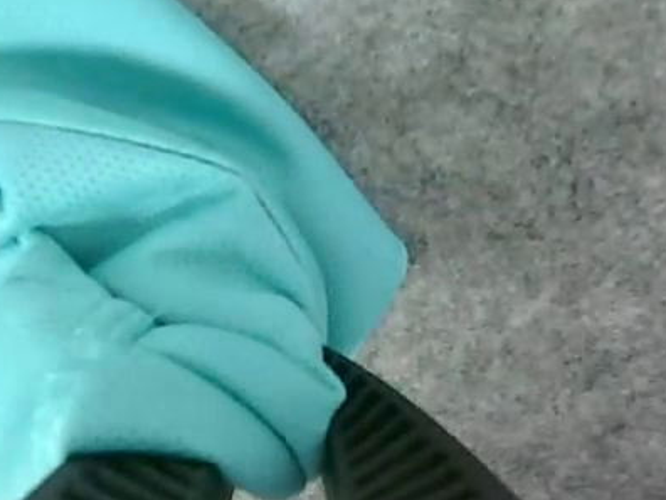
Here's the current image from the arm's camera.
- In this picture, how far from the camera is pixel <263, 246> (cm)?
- Approximately 11.8 cm.
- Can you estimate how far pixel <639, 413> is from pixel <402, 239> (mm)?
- Approximately 58 mm.
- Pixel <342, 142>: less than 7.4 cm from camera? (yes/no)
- No.
